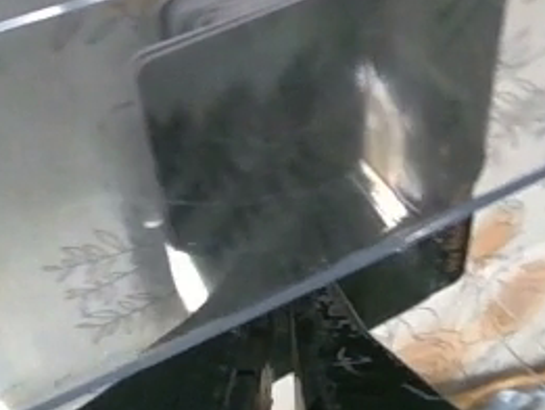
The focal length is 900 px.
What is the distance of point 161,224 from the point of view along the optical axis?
16.4 cm

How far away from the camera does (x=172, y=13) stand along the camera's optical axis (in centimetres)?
13.8

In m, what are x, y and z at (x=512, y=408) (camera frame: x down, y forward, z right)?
(0.066, 0.292, 0.078)

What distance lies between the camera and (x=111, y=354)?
182mm

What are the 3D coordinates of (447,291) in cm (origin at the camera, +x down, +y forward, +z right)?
(2.2, 23.5, 4.6)

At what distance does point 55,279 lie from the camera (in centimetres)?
16.2

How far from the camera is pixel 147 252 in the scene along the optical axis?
6.62 inches

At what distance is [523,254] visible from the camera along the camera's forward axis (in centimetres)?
24.5

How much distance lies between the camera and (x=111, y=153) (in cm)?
14.9

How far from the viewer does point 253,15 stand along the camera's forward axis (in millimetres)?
141

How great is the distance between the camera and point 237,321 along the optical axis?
0.11 m
